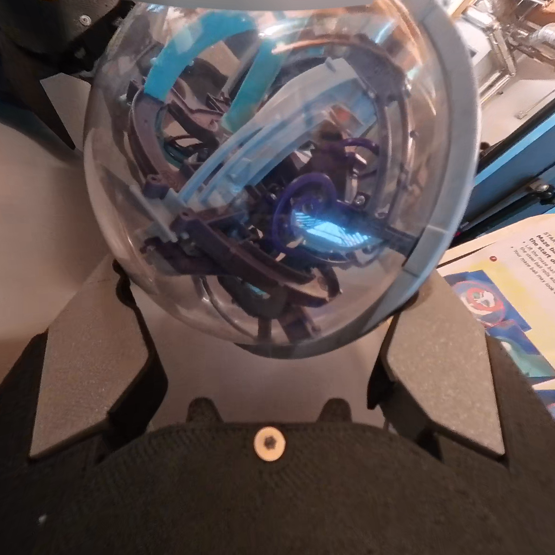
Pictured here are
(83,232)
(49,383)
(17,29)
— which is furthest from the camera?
(83,232)

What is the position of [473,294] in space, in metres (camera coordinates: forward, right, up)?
(0.304, 0.219, -0.017)

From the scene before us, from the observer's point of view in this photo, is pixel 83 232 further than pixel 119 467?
Yes

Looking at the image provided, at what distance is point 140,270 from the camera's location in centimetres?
9.6

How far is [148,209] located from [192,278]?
1.09 inches

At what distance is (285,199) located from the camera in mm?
80

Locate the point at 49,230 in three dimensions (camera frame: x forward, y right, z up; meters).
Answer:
(0.186, -0.173, 0.036)

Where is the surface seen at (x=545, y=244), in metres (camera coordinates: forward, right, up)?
(0.290, 0.287, 0.039)

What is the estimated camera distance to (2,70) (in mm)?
201

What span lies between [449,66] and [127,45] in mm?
102

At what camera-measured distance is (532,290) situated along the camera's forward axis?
28.2 cm

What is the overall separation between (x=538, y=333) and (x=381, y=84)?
1.042ft

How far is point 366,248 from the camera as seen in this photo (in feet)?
0.27

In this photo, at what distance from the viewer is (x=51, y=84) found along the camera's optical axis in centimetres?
14.0

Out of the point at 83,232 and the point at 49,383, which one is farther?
the point at 83,232

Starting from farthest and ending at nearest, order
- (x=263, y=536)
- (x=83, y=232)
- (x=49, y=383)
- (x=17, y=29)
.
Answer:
(x=83, y=232)
(x=17, y=29)
(x=49, y=383)
(x=263, y=536)

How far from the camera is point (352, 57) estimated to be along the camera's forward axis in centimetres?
7.5

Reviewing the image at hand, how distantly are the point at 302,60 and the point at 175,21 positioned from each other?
4.2cm

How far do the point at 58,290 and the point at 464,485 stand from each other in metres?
0.22

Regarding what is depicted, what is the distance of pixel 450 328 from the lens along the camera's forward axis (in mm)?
84

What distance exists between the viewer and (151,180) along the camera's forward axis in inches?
3.17

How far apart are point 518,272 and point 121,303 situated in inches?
14.78

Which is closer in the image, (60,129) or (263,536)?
(263,536)
